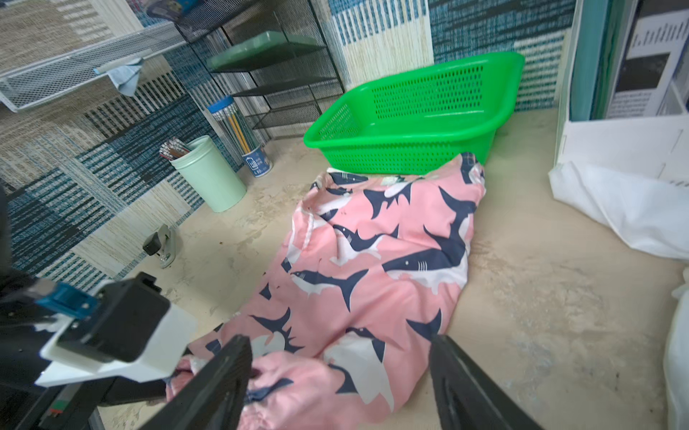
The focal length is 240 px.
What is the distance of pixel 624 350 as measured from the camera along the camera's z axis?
19.9 cm

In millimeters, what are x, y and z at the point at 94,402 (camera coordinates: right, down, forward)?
(-150, 107, 147)

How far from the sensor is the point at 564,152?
0.941 feet

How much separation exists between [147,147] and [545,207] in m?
0.888

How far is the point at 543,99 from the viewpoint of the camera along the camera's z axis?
18.40 inches

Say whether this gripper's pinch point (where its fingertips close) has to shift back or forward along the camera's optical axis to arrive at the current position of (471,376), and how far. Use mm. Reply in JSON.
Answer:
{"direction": "back", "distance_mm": 24}

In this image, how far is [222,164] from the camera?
615 millimetres

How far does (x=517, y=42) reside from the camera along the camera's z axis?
43.8 cm

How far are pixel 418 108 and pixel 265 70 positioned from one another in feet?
1.589

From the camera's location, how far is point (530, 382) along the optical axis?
207 millimetres

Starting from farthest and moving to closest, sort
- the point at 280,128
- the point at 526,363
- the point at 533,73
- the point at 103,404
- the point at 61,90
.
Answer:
the point at 280,128
the point at 61,90
the point at 533,73
the point at 526,363
the point at 103,404

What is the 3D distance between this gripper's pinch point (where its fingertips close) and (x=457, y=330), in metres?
0.209

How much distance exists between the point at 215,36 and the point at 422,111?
64.5cm

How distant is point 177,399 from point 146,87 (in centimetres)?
84.1

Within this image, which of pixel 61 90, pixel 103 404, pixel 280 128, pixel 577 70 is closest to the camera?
pixel 103 404

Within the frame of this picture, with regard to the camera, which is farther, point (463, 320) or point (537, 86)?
point (537, 86)

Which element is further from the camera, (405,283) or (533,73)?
(533,73)

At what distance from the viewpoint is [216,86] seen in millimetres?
788

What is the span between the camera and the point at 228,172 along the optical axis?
0.630 metres

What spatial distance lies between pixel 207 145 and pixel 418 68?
0.516 metres

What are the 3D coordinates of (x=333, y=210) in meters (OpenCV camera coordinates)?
(-0.013, -0.005, 0.416)

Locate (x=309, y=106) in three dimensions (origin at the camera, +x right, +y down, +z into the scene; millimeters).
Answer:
(-100, -311, 755)

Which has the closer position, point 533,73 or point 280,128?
point 533,73

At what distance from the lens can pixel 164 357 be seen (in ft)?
0.409

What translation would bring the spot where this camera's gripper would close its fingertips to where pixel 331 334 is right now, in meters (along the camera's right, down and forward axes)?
(-0.012, 0.077, 0.178)

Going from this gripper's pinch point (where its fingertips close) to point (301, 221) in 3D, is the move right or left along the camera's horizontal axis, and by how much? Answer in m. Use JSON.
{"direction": "left", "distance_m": 0.066}

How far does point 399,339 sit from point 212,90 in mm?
870
